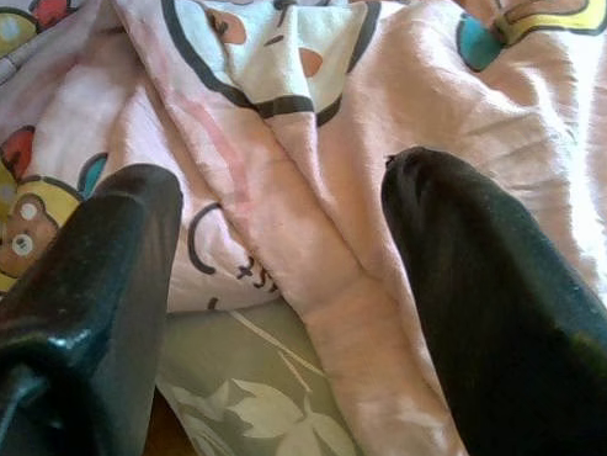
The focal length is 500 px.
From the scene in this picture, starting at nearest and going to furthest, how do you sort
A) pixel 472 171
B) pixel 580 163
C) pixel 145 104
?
pixel 472 171
pixel 580 163
pixel 145 104

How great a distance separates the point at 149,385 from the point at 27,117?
1.005ft

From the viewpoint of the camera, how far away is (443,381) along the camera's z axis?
0.08 m

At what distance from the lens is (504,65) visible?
27.9 cm

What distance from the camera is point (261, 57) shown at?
318mm

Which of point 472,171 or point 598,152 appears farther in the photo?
point 598,152

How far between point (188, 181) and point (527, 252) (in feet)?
0.82

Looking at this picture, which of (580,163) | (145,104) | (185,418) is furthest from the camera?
(185,418)

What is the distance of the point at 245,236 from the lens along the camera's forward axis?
0.929 ft

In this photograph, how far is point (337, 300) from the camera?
10.58 inches

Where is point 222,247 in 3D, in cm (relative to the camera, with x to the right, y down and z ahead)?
(-4.8, 1.1, 28.1)

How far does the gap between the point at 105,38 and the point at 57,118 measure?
6.6 cm

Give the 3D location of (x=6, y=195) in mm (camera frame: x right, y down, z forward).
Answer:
(-193, -21, 310)

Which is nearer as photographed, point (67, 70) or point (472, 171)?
point (472, 171)

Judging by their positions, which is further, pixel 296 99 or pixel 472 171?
pixel 296 99

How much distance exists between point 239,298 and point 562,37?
9.06 inches

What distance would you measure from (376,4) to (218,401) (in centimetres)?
28.7

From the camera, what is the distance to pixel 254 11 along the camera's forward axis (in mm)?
339

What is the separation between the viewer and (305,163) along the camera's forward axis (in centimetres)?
28.8

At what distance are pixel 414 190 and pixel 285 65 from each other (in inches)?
9.64

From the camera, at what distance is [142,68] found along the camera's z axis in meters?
0.31

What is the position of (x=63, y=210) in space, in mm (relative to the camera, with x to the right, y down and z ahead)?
(-141, -10, 281)

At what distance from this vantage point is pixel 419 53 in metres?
0.30
